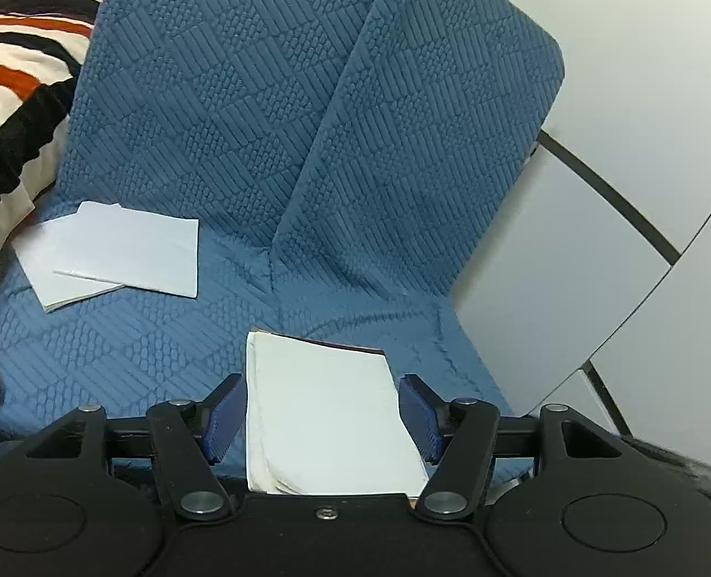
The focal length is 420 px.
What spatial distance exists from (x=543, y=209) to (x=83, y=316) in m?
0.776

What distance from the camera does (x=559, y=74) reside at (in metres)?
0.573

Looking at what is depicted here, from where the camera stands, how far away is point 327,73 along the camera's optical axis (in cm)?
52.4

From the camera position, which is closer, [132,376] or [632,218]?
[132,376]

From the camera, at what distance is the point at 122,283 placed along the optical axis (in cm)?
47.6

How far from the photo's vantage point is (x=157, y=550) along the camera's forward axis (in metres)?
0.046

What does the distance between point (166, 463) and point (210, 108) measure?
1.859 ft

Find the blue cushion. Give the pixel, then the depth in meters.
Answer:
(133, 332), 0.441 meters

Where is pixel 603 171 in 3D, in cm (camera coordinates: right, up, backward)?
(44.0, 20.0, -61.1)

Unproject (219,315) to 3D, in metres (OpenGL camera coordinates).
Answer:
(-0.180, -0.037, -0.530)

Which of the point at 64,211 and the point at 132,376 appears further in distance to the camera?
the point at 64,211

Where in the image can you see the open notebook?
[328, 410]

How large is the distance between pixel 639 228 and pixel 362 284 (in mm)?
491

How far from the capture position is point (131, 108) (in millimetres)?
491

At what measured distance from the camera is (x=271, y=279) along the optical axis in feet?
2.061

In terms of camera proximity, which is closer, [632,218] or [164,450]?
[164,450]

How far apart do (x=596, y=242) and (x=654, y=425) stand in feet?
1.072

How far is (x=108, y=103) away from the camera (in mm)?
473

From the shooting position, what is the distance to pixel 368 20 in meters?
0.471
